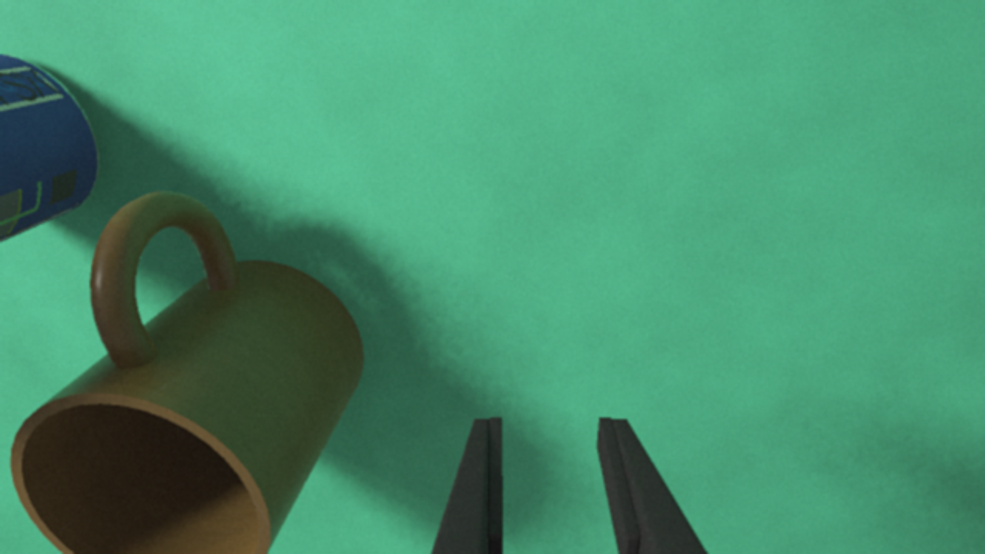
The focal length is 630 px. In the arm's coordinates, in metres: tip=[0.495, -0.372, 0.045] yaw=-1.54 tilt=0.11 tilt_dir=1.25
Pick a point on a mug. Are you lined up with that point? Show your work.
Mug: at (203, 373)
Going straight down, the gripper lands at: (558, 252)
Gap right in the image ≈ -0.088 m
Gap up in the image ≈ -0.010 m
Image right, in the arm's axes = (cos(yaw), sin(yaw)) = (cos(-1.54), sin(-1.54)) = (0.031, -1.000)
Image up, in the arm's axes = (-sin(yaw), cos(yaw)) = (1.000, 0.031)
Move = gap right * image right + gap up * image up = -0.088 * (0.031, -1.000) + (-0.010) * (1.000, 0.031) = (-0.013, 0.088) m
New position = tip + move = (0.495, -0.372) + (-0.013, 0.088) = (0.482, -0.284) m
Distance to move = sqrt((-0.013)^2 + 0.088^2) = 0.089 m
Lined up (within 0.02 m)? 0.089 >= 0.02, so no
